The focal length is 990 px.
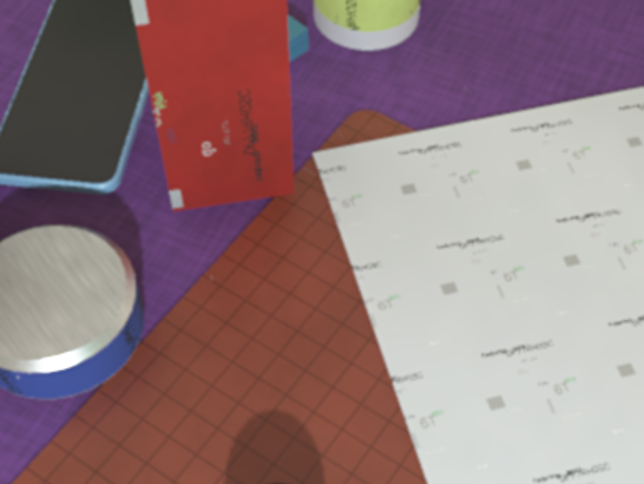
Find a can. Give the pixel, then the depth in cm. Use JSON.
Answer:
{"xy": [51, 312], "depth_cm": 47.0}

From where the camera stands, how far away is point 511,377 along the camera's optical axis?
0.488 metres

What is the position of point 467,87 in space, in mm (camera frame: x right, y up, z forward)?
(89, 94, 611)

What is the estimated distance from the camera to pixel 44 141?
0.573 metres

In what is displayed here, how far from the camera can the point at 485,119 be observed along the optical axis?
0.592 m

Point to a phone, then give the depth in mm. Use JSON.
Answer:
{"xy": [74, 99], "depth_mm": 593}

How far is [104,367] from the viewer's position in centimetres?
47.5

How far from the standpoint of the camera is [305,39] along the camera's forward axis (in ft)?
2.038

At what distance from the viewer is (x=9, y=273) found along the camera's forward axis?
48.3 centimetres

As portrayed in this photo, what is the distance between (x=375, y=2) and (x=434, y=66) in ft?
0.181

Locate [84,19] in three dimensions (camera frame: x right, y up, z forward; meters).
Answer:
(-0.149, 0.139, 0.634)

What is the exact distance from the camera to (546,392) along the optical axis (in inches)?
19.02

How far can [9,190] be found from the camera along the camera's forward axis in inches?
22.15
